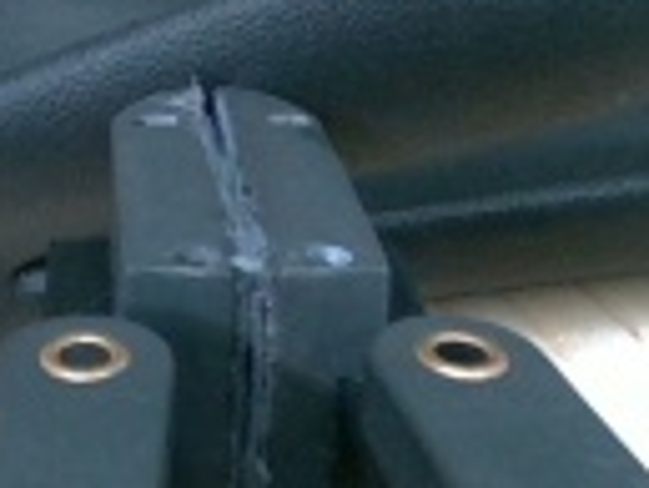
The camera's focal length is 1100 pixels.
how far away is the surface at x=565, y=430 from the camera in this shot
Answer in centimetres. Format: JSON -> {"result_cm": 6.9}
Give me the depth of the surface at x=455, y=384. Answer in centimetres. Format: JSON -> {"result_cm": 7.3}
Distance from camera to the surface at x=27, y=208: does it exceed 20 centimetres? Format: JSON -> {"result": false}
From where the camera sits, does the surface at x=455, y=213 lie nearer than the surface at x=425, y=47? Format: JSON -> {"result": false}
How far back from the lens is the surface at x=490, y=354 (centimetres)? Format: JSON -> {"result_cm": 7.7}
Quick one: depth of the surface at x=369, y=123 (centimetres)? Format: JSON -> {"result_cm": 10.2}
